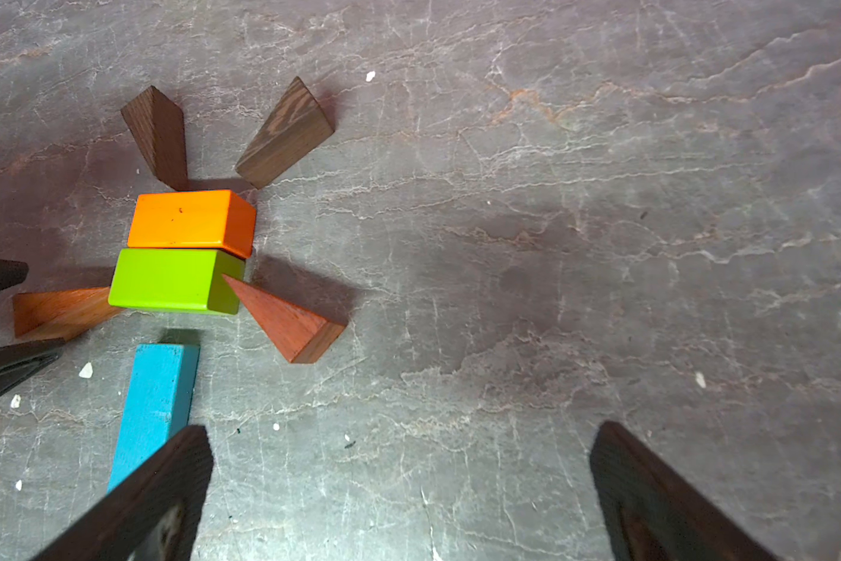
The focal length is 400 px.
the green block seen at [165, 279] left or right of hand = left
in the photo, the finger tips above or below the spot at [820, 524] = above
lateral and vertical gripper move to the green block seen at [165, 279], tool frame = 12.4 centimetres left and 3.3 centimetres down
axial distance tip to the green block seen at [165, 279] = 11.5 centimetres
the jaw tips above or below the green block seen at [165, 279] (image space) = below
